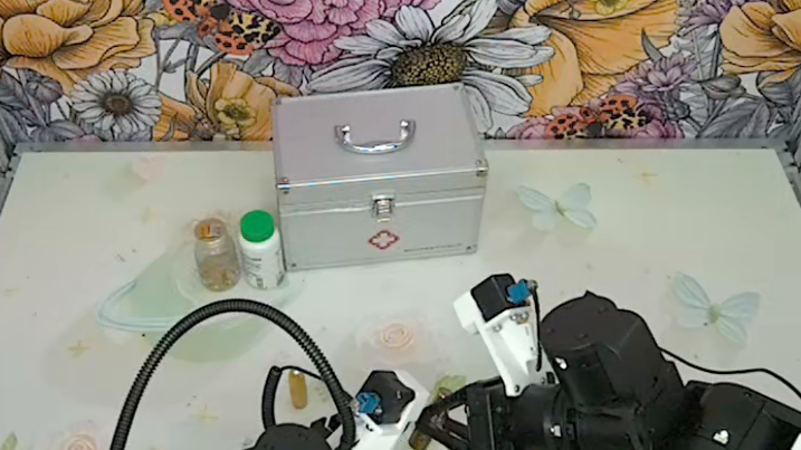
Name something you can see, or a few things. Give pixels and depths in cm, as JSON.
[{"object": "white bottle green cap", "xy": [259, 230], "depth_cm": 101.7}, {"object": "clear jar brown contents", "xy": [217, 261], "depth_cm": 105.5}]
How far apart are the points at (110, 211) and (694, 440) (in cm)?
85.7
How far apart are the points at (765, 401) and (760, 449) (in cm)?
3.4
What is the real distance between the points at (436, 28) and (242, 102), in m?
0.30
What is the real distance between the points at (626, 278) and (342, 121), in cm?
41.9
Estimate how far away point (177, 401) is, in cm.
98.3
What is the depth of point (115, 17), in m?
1.11
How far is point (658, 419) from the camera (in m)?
0.56
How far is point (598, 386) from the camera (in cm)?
56.2
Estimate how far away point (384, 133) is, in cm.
103.0
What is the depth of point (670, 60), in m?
1.17
